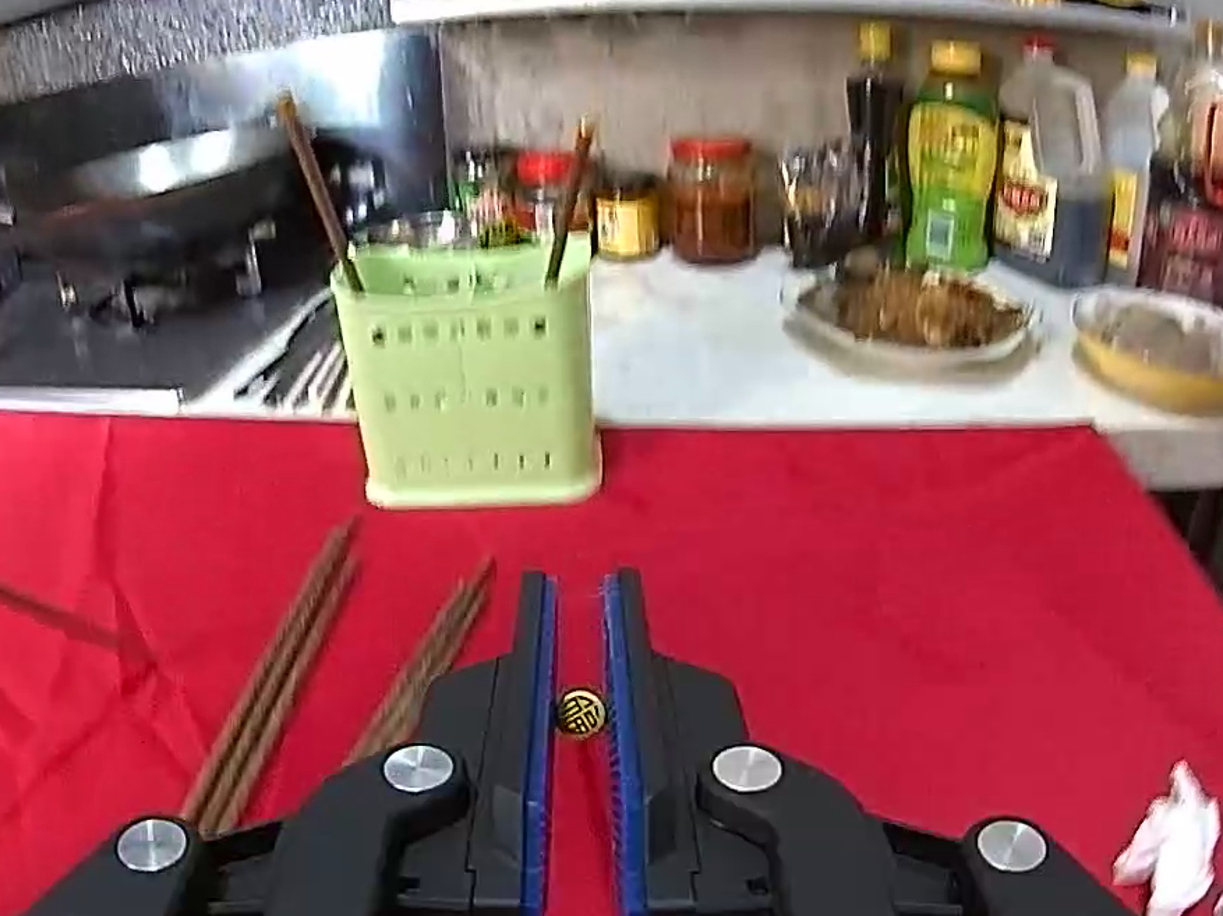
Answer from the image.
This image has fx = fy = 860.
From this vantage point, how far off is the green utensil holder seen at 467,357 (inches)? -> 18.2 inches
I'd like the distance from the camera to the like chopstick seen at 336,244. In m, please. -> 0.421 meters
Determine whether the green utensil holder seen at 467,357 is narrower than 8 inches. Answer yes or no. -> yes
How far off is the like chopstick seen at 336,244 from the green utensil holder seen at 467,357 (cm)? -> 9.4 centimeters
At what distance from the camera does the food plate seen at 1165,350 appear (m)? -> 0.554 meters
